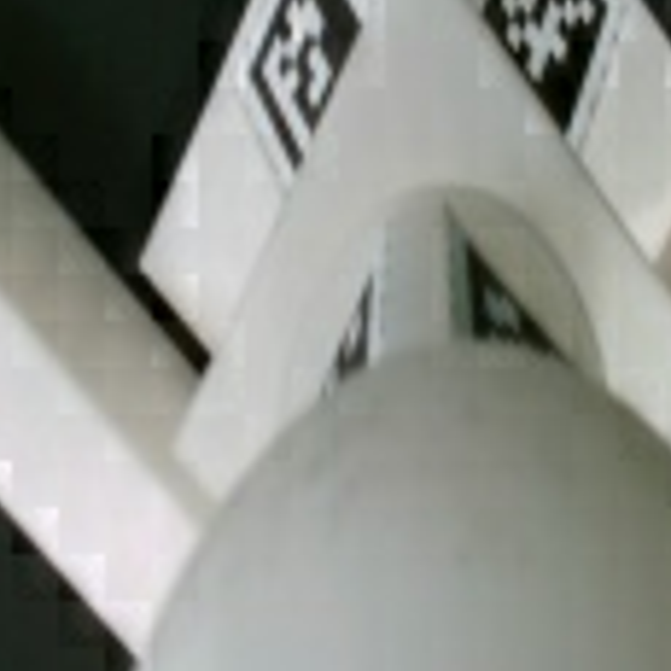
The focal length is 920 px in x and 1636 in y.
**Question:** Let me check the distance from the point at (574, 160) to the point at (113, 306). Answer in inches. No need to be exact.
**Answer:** 4 inches.

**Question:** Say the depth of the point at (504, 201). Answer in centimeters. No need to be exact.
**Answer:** 12 centimeters.

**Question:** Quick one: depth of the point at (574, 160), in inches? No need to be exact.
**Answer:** 5 inches.

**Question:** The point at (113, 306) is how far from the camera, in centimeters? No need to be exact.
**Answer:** 20 centimeters.

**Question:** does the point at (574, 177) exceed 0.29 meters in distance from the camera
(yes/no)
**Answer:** No.

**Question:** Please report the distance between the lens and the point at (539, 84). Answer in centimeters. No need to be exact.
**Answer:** 16 centimeters.

